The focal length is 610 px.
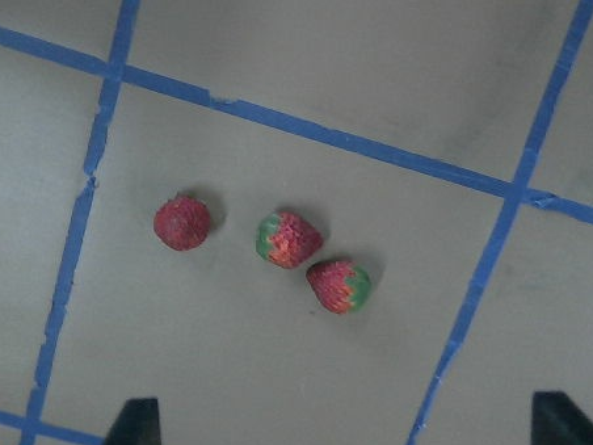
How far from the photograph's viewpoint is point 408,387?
398 mm

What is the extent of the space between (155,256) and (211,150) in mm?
75

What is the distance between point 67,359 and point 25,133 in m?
0.144

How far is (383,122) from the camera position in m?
0.348

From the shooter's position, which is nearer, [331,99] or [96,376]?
[331,99]

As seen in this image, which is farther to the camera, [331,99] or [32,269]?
[32,269]

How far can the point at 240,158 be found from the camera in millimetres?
354

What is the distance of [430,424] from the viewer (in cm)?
40.6

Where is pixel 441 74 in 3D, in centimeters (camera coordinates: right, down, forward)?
(8.2, -8.4, 34.0)

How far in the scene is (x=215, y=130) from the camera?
0.348 meters

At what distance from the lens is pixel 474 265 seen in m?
0.374

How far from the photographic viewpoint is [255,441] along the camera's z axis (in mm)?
408

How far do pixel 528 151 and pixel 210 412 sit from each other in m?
0.256

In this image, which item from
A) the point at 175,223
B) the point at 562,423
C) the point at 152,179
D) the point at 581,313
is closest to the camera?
the point at 562,423

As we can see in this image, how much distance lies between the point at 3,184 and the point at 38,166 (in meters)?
0.024

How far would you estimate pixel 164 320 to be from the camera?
0.382m

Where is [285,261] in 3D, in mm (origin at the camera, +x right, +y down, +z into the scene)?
(-6, 22, 344)

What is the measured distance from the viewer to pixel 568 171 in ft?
1.174

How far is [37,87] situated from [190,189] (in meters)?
0.103

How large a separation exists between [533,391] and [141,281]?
260 mm

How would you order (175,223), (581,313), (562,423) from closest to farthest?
(562,423) → (175,223) → (581,313)

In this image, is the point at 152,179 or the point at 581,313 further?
the point at 581,313

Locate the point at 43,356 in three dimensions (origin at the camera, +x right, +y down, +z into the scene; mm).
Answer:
(-159, 84, 388)
